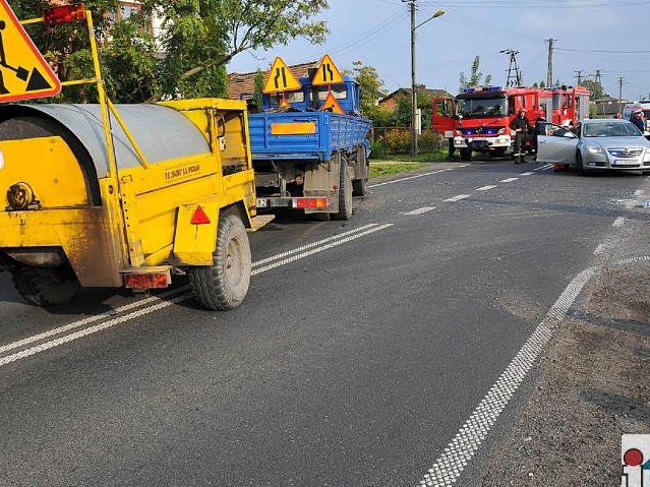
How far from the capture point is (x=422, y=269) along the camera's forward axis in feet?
24.1

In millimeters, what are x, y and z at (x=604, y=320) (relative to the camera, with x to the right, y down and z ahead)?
(2434, 673, 5412)

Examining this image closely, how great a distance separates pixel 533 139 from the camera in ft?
79.8

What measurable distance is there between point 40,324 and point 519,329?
434 cm

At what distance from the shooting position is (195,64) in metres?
14.5

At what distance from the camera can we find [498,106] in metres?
24.9

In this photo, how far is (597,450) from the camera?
3.32 metres

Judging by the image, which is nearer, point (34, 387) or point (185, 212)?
point (34, 387)

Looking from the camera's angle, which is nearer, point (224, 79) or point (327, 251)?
point (327, 251)

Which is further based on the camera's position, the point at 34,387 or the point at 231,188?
the point at 231,188

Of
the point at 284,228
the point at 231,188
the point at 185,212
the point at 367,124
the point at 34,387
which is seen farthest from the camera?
the point at 367,124

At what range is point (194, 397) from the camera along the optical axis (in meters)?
4.03

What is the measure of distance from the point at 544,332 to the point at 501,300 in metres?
0.95

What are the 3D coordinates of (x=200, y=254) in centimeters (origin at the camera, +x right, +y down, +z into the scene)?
(-109, 10, 529)

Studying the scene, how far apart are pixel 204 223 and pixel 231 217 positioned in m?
0.74

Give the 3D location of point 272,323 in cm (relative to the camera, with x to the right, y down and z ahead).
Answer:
(-48, 73, 548)

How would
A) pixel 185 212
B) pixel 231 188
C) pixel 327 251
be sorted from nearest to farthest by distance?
pixel 185 212 → pixel 231 188 → pixel 327 251

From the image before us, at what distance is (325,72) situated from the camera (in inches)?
515

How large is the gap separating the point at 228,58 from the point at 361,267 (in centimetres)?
963

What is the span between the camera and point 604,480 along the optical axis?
3.07 metres

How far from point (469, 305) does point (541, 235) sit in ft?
12.8

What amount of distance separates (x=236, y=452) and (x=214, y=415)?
0.48 metres

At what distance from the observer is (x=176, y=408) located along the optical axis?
12.7 feet
